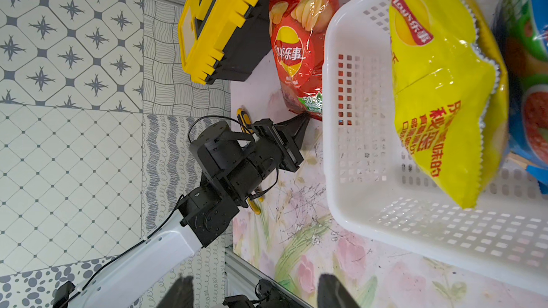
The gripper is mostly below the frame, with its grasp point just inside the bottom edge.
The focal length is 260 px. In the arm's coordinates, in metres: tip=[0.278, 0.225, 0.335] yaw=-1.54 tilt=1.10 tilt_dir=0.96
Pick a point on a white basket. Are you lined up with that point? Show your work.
White basket: pixel (542, 242)
Where the gripper would land, going straight down: (513, 218)
Error right in the picture ≈ 0.023 m
Error up in the picture ≈ -0.014 m
Picture right, in the arm's axes = (cos(yaw), sin(yaw)) = (cos(-1.54), sin(-1.54)) = (0.031, -1.000)
Picture up, in the arm's axes = (-sin(yaw), cos(yaw)) = (1.000, 0.031)
Move = error right × picture right + error up × picture up = 0.023 × (0.031, -1.000) + (-0.014) × (1.000, 0.031) = (-0.013, -0.023) m
Target = tip + move = (0.278, 0.225) + (-0.013, -0.023) = (0.265, 0.202) m
Distance to move = √((-0.013)² + (-0.023)²) = 0.026 m
Lined up (within 0.02 m)? 0.026 ≥ 0.02, so no
